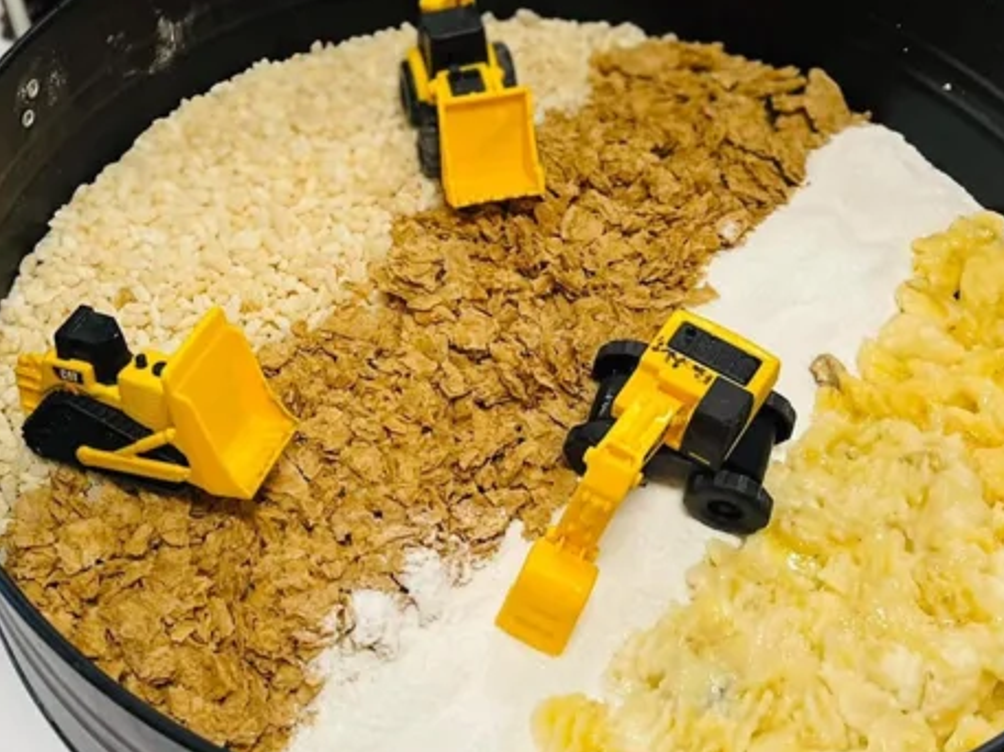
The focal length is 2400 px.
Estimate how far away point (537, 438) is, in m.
0.769
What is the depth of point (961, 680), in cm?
68.2
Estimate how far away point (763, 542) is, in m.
0.735
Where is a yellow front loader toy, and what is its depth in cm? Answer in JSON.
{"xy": [640, 427], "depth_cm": 70.8}
